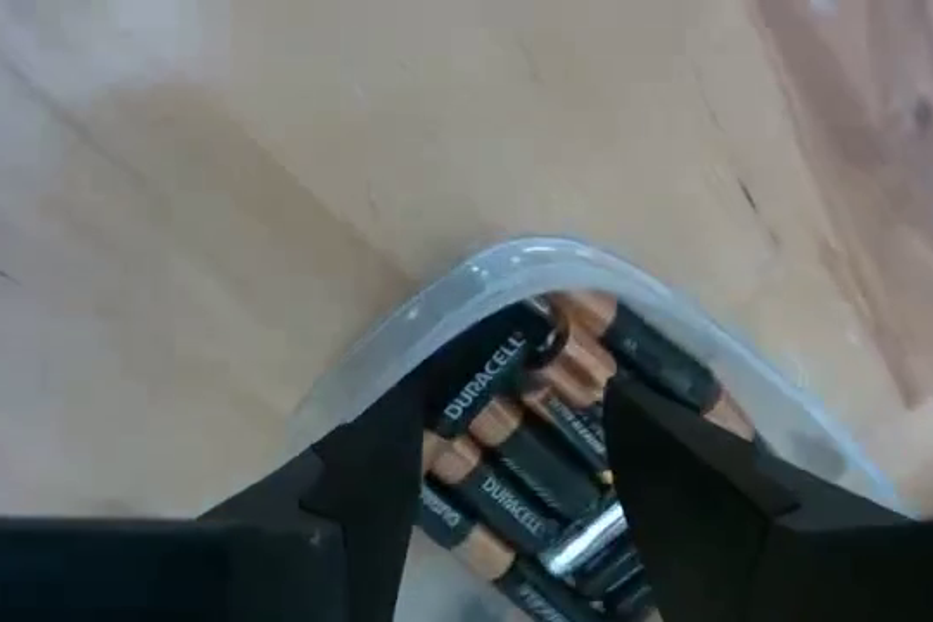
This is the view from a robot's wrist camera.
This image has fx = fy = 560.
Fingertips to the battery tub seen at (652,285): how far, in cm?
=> The gap is 5.0 centimeters.
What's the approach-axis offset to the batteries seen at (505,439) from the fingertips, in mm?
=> The batteries seen at (505,439): 15 millimeters.
